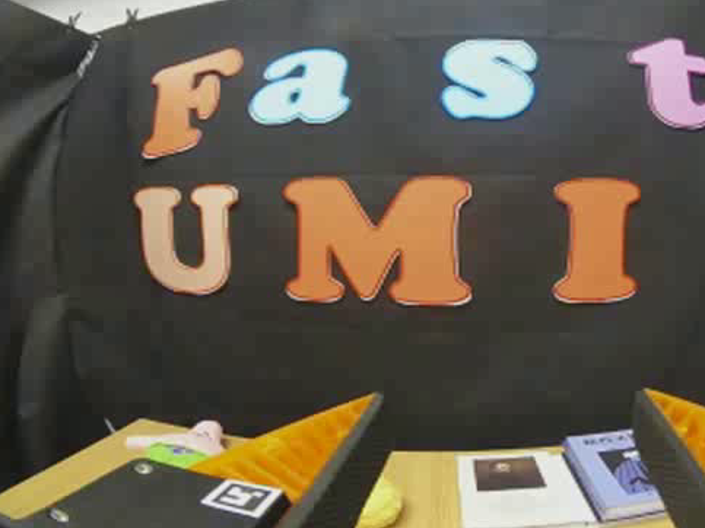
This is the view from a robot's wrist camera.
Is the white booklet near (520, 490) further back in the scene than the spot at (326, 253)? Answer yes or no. No.
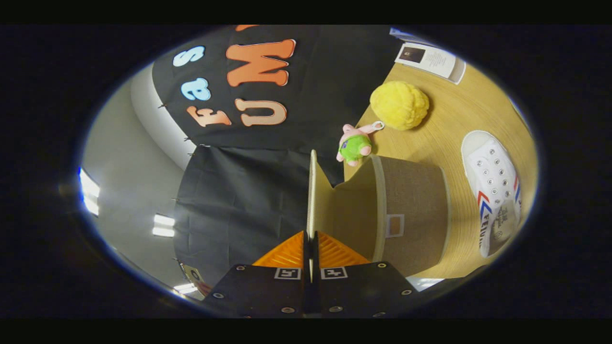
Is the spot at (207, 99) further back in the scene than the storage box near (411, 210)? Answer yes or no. Yes.
